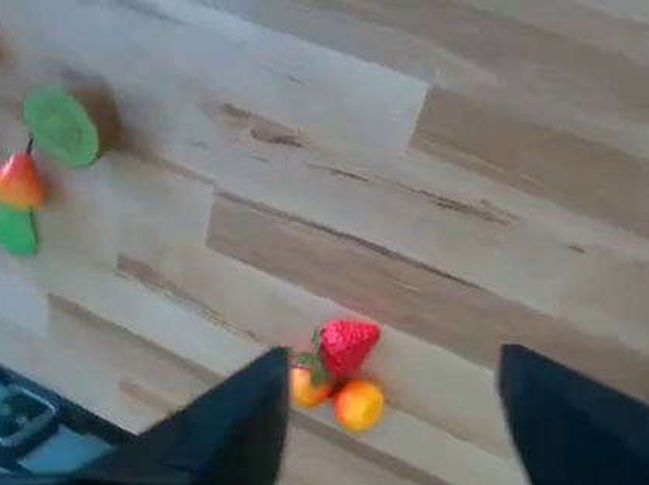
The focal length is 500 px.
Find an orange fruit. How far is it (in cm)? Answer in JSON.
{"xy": [358, 402], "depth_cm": 28.4}
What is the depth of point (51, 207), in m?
0.337
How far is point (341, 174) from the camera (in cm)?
26.6
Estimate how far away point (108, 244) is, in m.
0.333
